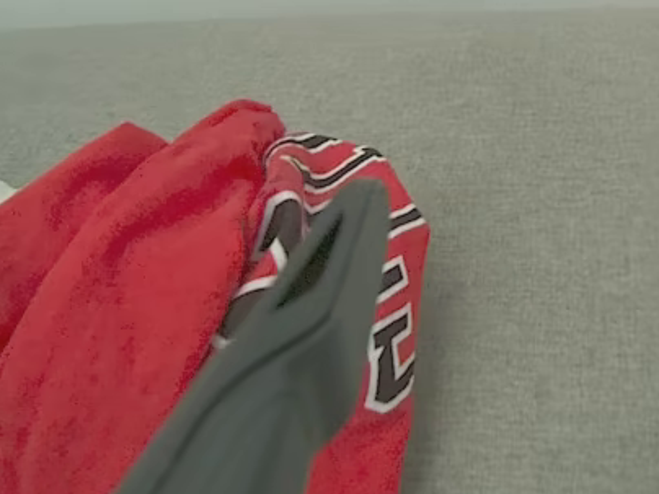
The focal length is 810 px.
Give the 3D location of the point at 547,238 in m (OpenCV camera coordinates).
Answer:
(0.083, -0.003, 0.304)

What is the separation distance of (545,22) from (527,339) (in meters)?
0.25

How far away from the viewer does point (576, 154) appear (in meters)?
0.34

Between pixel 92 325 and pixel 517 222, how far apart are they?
168 millimetres

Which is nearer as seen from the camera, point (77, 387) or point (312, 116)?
point (77, 387)

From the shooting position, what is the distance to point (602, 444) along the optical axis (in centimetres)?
24.0

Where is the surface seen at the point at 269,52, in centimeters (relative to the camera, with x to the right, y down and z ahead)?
(-3.4, -11.4, 47.9)

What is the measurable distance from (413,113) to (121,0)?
18.31 inches

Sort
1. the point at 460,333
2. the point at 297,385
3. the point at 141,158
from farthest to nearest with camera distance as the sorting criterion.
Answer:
1. the point at 460,333
2. the point at 141,158
3. the point at 297,385

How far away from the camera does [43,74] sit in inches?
20.25

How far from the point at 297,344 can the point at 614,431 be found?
0.19 meters

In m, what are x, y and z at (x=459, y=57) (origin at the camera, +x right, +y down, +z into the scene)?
(0.069, -0.104, 0.428)

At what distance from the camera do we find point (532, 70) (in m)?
0.40

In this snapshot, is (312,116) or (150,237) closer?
(150,237)

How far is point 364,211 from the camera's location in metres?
0.10

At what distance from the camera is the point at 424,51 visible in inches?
17.42

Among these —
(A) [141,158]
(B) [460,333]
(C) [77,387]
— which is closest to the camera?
(C) [77,387]

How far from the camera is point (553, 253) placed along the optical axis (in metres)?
0.30

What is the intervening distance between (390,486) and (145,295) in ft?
0.27

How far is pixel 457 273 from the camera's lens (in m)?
0.30

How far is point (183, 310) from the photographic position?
0.21m

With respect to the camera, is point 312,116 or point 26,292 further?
point 312,116

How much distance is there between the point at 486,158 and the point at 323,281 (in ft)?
0.89
